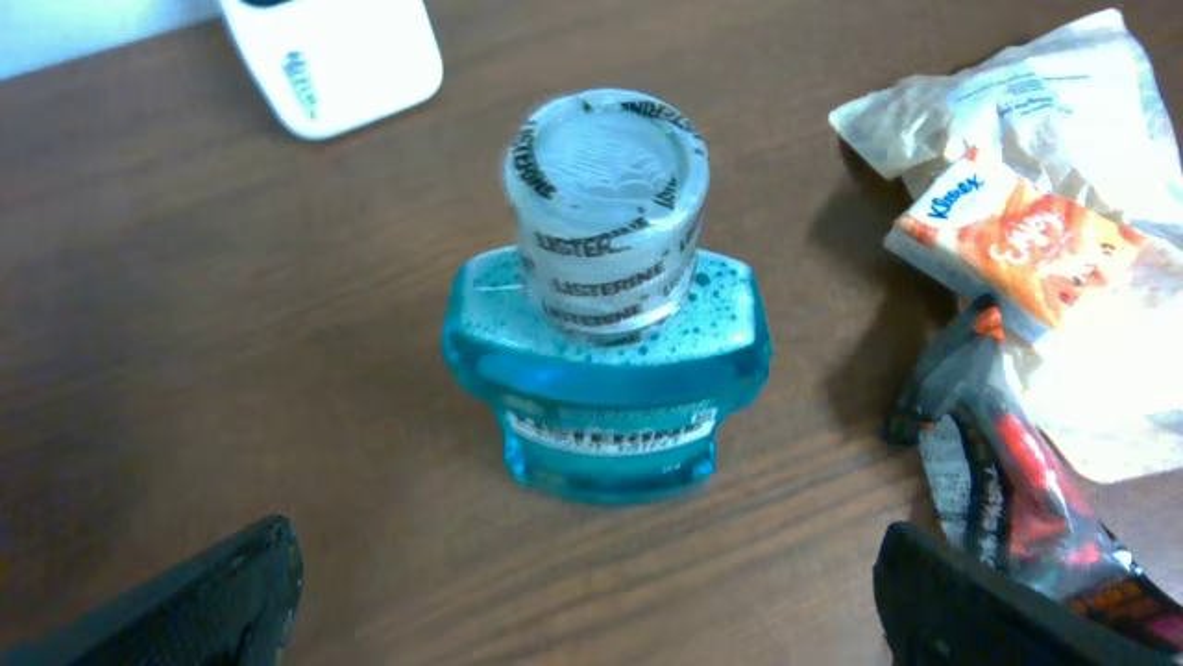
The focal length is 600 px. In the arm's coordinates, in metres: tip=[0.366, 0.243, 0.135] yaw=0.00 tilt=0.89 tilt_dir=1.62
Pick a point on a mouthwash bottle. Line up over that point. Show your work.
Mouthwash bottle: pixel (610, 348)
Spot straight below the gripper: (609, 597)
Gap right in the picture ≈ 0.004 m
Gap up in the picture ≈ 0.038 m
Picture right, in the arm's axes = (cos(yaw), sin(yaw)) = (cos(0.00), sin(0.00)) = (1.000, 0.000)
Picture up, in the arm's axes = (-sin(yaw), cos(yaw)) = (0.000, 1.000)
Move = gap right · picture right + gap up · picture up = 0.004 · (1.000, 0.000) + 0.038 · (0.000, 1.000) = (0.004, 0.038) m
Goal = tip + move = (0.366, 0.243) + (0.004, 0.038) = (0.370, 0.281) m
Distance to move = √(0.004² + 0.038²) = 0.038 m
Lined up to begin with (within 0.02 m)? 0.038 ≥ 0.02, so no
